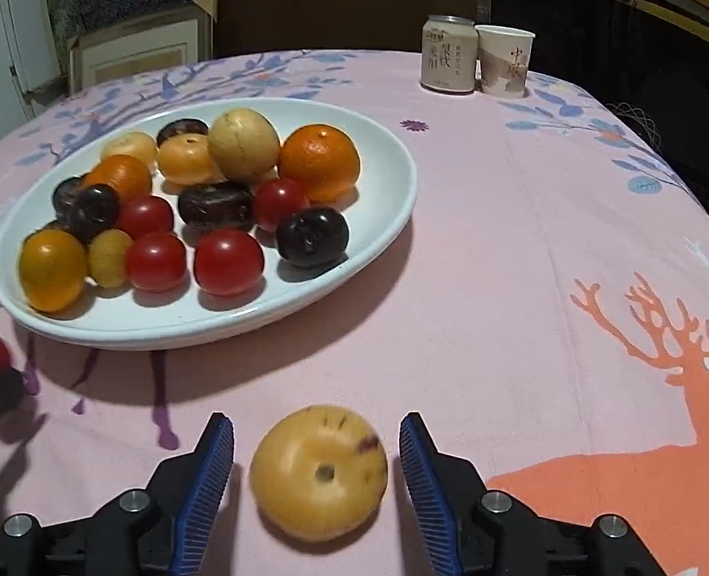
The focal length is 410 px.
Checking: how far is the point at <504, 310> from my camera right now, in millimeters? 185
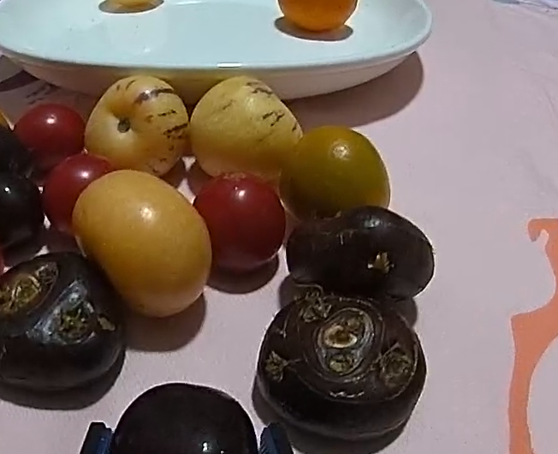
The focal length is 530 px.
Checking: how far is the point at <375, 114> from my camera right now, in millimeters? 247
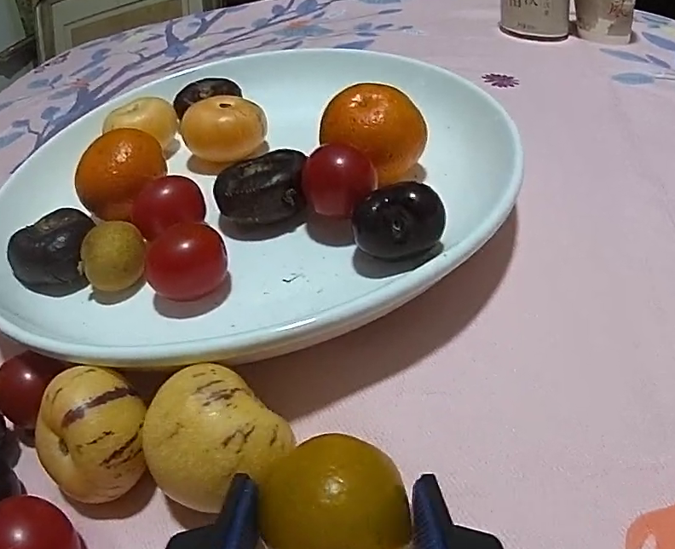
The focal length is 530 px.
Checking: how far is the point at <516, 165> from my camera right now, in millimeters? 189
